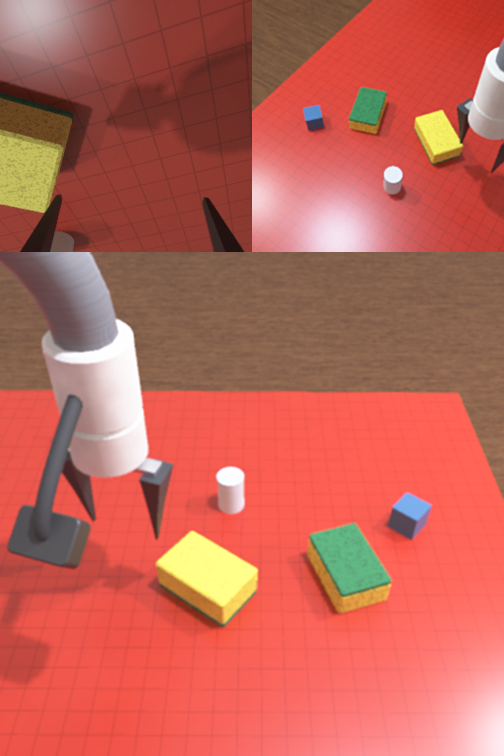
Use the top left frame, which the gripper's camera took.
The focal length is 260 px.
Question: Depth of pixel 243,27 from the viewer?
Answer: About 15.1 cm.

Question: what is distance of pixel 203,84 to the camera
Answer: Depth: 16.8 cm.

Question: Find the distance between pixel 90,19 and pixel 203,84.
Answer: Just about 7.9 cm.

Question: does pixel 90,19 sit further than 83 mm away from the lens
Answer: Yes

